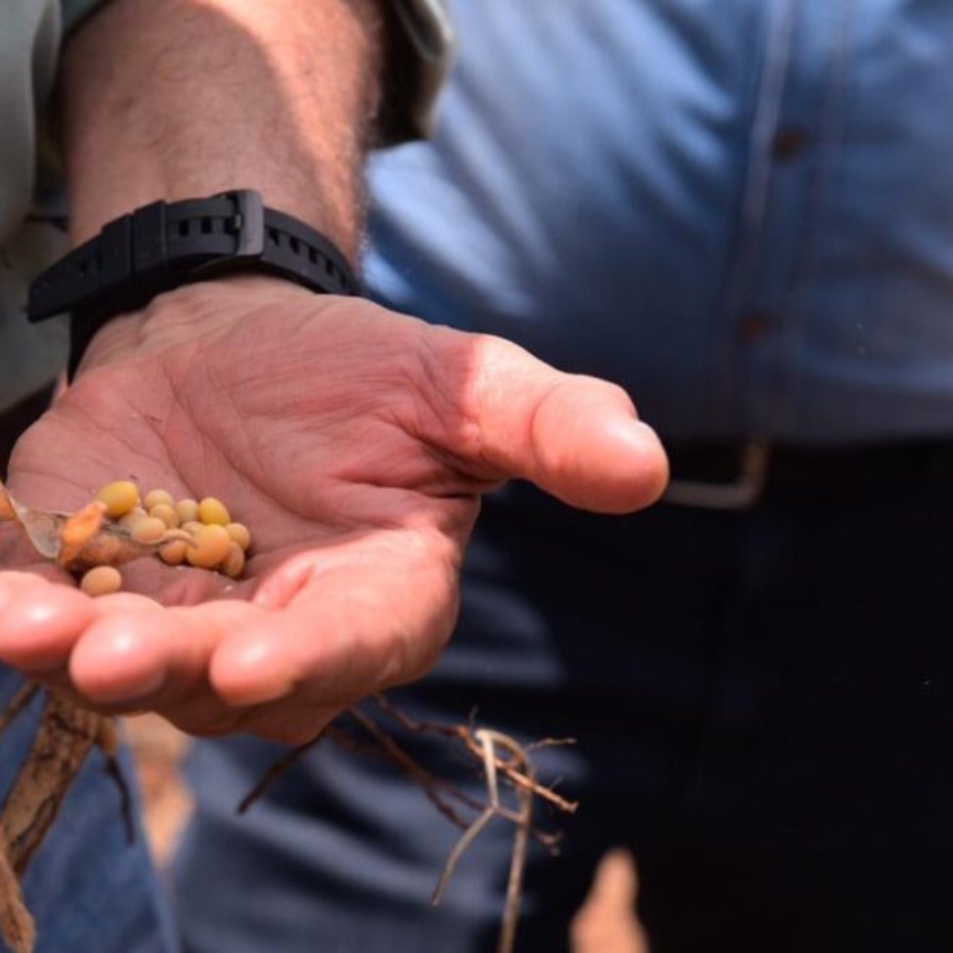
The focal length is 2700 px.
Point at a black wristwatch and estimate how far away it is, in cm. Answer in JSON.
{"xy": [179, 259], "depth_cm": 66.3}
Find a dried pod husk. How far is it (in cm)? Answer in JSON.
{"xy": [53, 528], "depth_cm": 57.9}
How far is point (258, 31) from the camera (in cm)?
71.9
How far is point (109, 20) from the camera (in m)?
0.72
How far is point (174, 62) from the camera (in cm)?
71.1
